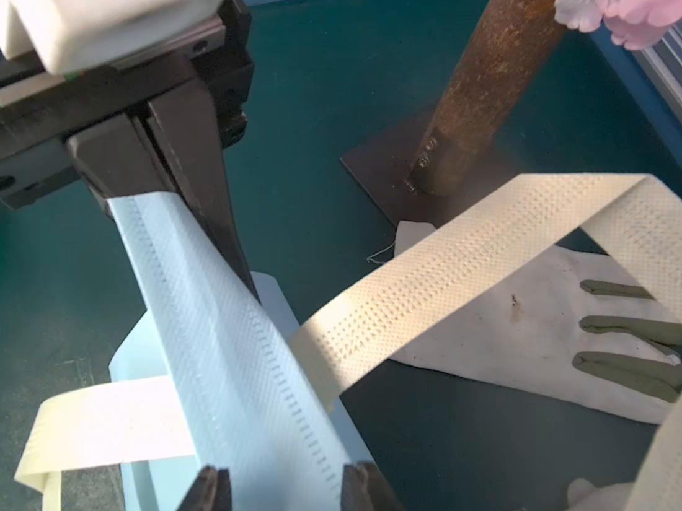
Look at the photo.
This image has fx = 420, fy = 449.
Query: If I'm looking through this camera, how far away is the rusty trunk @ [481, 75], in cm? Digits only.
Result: 31.7
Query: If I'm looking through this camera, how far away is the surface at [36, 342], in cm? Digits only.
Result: 34.2
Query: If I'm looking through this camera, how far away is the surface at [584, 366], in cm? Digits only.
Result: 39.2
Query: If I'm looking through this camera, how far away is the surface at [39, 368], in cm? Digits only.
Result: 33.4
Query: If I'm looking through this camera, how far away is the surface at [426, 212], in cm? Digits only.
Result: 44.3
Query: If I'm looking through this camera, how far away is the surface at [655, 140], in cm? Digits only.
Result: 52.1
